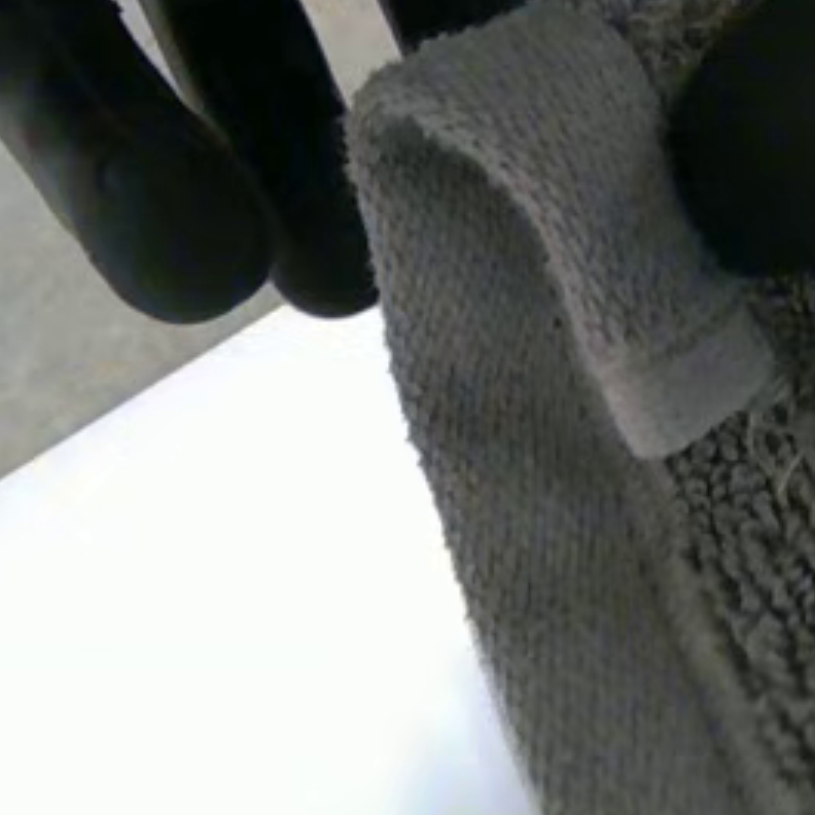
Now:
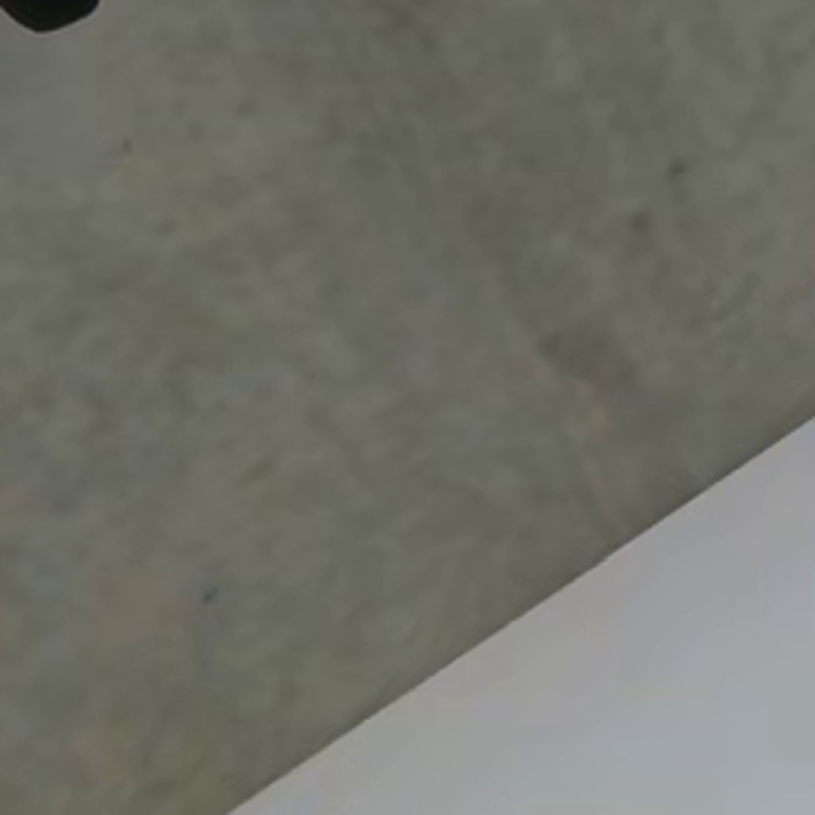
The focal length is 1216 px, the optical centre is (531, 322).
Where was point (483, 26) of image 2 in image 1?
out of view
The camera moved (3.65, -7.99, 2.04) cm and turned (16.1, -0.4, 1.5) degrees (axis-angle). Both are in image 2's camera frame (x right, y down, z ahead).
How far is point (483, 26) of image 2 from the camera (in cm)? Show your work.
Same point in image 1: out of view, so can't triangulate
Depth by eye ≈ 67.5 cm
